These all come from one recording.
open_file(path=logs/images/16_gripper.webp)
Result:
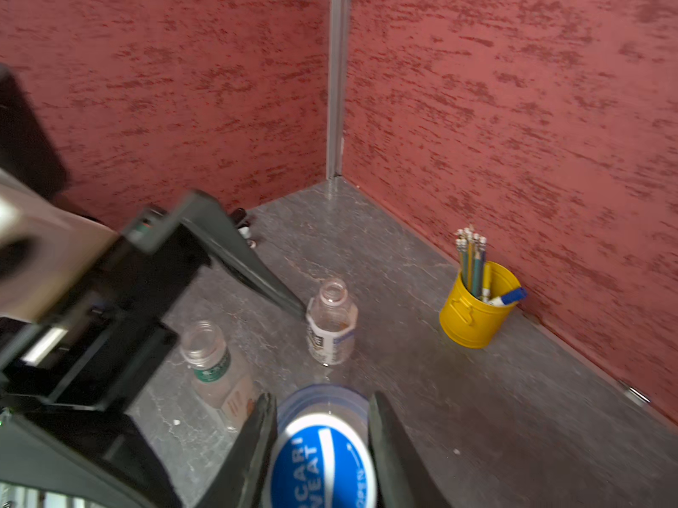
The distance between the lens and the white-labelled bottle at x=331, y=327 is 33.2 centimetres.
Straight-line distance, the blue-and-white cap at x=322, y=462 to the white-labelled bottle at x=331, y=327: 25.4 centimetres.
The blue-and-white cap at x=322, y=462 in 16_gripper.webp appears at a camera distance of 7.9 centimetres.
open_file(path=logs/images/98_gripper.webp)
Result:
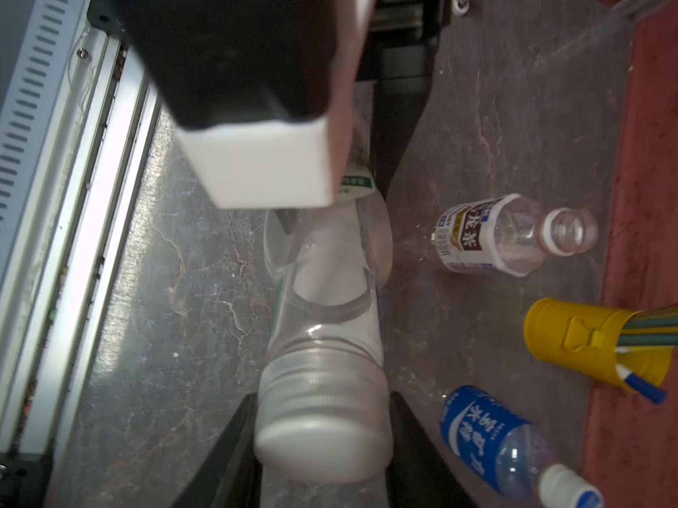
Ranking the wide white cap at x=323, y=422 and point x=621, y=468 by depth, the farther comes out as point x=621, y=468.
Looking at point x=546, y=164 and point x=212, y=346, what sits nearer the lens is point x=212, y=346.
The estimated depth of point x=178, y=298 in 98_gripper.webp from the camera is 31.1 centimetres.
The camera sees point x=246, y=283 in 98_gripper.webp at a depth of 33.4 centimetres.
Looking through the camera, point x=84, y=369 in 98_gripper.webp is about 28.3 centimetres away.
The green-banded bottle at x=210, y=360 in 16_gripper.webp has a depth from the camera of 28.1 centimetres.
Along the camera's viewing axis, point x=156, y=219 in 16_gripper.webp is 14.6 centimetres out.
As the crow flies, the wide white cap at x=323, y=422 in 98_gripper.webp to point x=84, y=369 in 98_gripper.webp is 34.6 centimetres.
